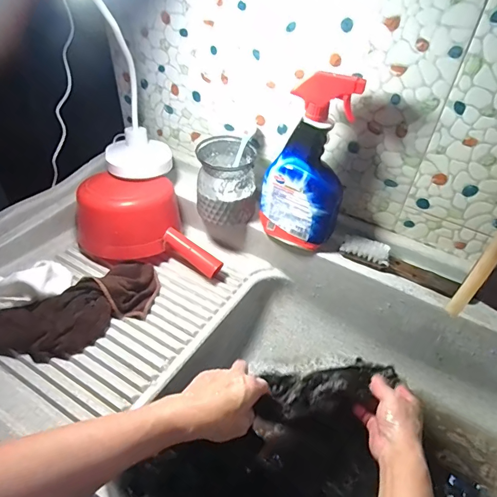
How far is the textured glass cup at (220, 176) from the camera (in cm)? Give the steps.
Opposite edges: (225, 135), (225, 226)
True size across the view ~ 15.7 cm
Size in the image = 226 - 135 = 91 px
Focal length ~ 390 px
Distance from the camera = focal length * true size / size in the image = 390 * 15.7 / 91 = 67.3 cm
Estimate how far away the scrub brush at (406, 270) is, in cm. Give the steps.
Opposite edges: (342, 242), (459, 286)
True size across the view ~ 19.8 cm
Size in the image = sqrt((459 - 342)**2 + (286 - 242)**2) = 125 px
Distance from the camera = focal length * true size / size in the image = 390 * 19.8 / 125 = 61.8 cm
